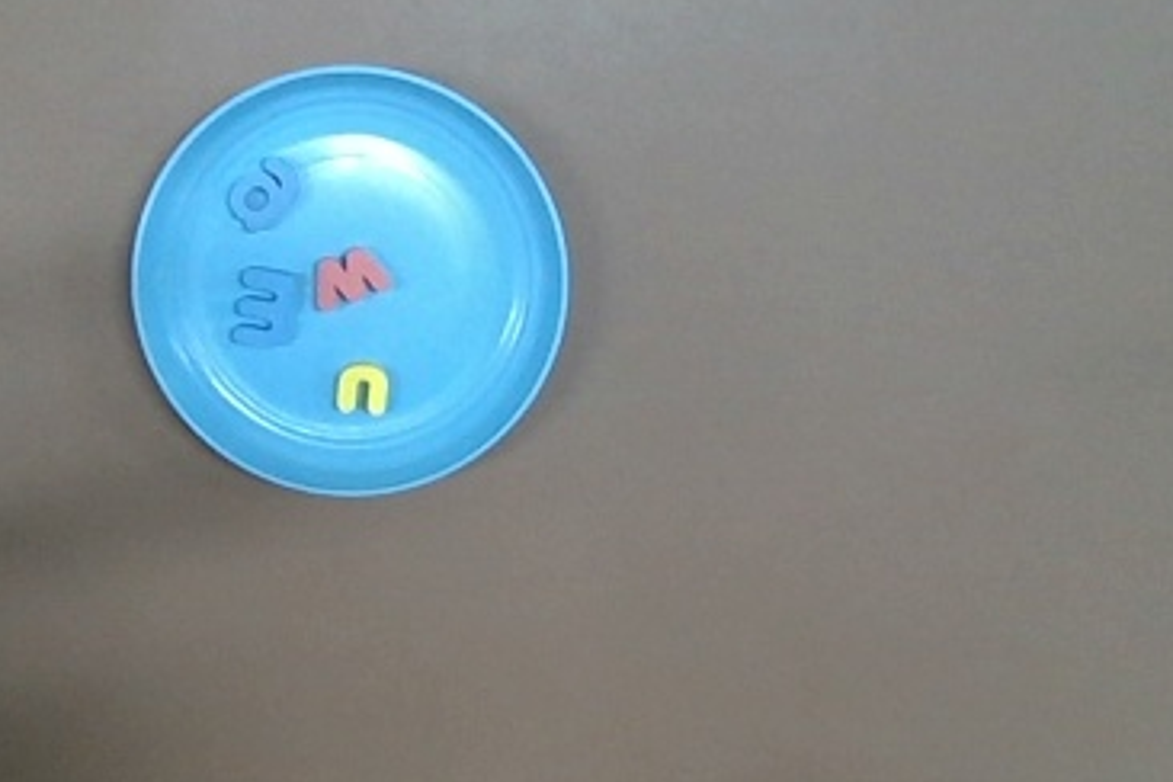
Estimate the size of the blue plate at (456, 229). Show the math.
Real span ≈ 19.8 cm
Opposite edges: (133, 282), (568, 282)
Span in pixels = 568 − 133 = 435 px
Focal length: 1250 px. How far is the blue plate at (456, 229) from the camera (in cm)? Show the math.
Depth = focal length × real span / span in pixels = 1250 × 19.8 / 435 = 56.9 cm
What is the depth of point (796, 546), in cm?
63.4
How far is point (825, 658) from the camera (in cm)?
65.0
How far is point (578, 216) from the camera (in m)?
0.586
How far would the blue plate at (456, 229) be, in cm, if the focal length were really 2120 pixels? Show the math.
Depth = focal length × real span / span in pixels = 2120 × 19.8 / 435 = 96.5 cm
